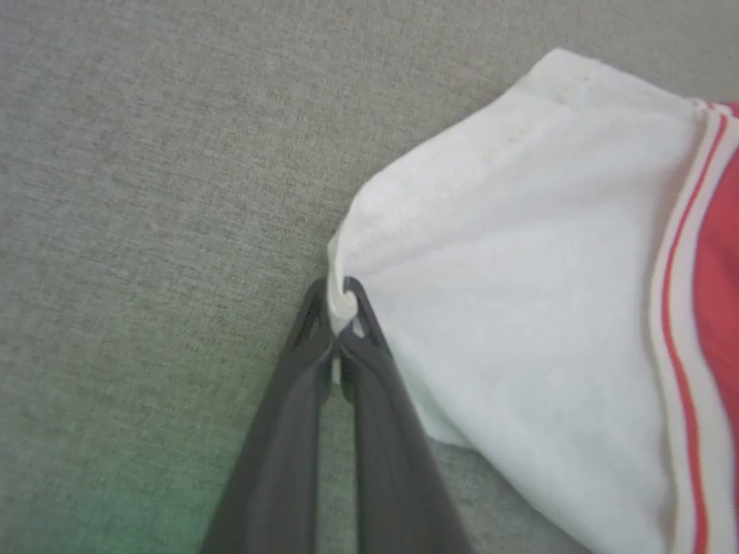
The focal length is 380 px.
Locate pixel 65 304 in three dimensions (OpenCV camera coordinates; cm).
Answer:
(-7.8, 0.7, 8.7)

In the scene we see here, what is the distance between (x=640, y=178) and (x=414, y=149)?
101 mm

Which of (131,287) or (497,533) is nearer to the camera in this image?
(131,287)

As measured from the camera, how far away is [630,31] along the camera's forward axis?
0.18 m

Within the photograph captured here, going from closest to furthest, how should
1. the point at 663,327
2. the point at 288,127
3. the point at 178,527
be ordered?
the point at 178,527
the point at 288,127
the point at 663,327

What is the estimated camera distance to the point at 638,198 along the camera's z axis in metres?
0.16

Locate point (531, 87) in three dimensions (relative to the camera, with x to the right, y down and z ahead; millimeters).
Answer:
(62, -74, 149)

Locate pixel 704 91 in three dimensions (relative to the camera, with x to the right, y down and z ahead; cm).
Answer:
(15.1, -8.4, 17.8)

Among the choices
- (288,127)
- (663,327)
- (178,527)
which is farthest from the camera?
(663,327)

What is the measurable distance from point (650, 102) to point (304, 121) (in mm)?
150

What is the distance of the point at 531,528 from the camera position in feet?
0.40

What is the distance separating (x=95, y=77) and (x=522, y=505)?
0.19 metres

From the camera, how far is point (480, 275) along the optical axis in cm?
13.0

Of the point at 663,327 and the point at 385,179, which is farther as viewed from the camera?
the point at 663,327

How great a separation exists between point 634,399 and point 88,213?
7.23 inches

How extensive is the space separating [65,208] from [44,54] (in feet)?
0.18

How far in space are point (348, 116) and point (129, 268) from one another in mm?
81

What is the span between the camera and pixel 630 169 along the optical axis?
16.0 centimetres

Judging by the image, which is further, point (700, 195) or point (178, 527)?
point (700, 195)

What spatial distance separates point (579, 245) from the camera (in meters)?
0.15

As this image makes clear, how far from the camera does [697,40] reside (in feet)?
0.63

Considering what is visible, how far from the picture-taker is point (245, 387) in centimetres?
9.3

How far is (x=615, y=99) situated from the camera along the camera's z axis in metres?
0.16
